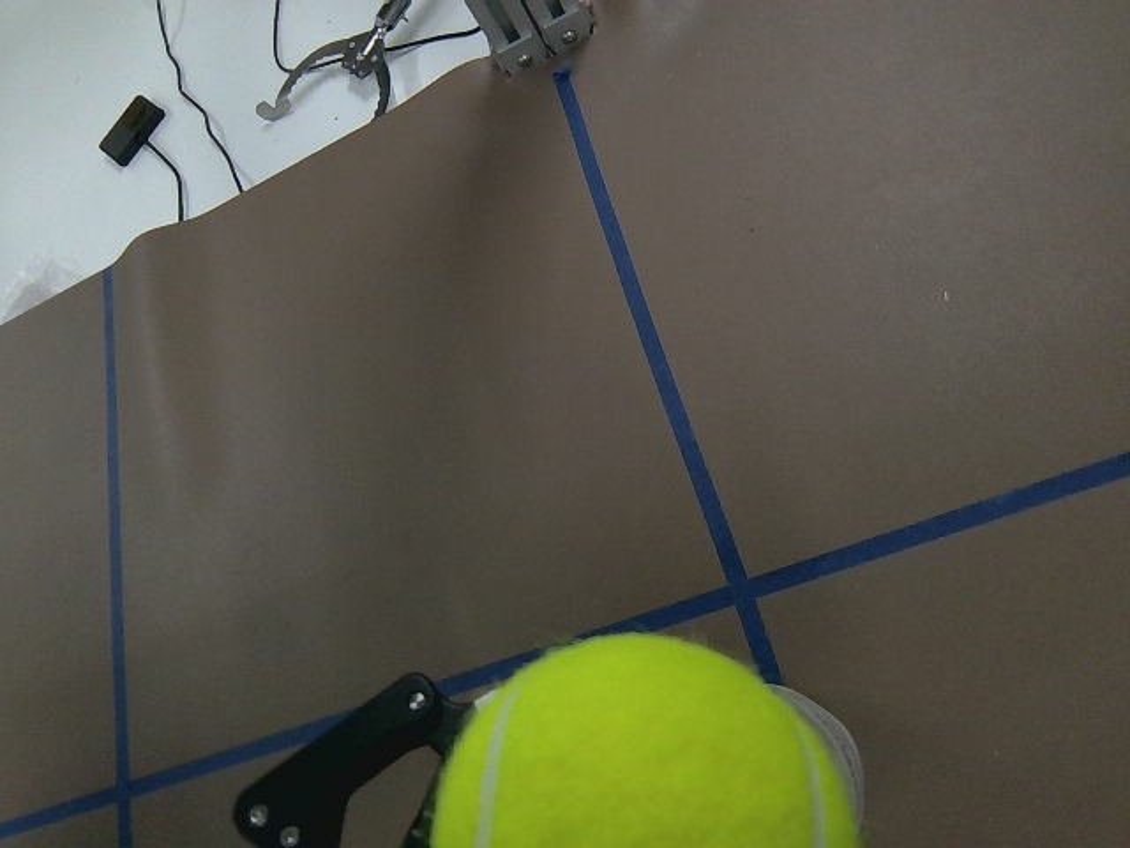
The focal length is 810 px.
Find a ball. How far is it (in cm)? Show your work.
Pixel: (629, 741)
Opposite edges: (458, 741), (820, 741)
Size in pixels = 820 − 458 = 362 px
True size ≈ 5.9 cm
Depth = focal length × true size ÷ size in pixels = 810 × 5.9 ÷ 362 = 13.2 cm
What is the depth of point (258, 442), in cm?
54.4
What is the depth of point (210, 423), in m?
0.565
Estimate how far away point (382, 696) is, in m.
0.223
